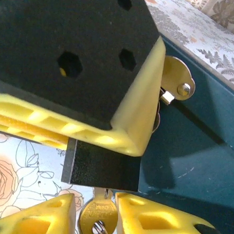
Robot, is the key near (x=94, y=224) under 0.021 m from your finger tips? yes
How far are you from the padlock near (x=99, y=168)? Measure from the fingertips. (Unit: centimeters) 3.2 cm
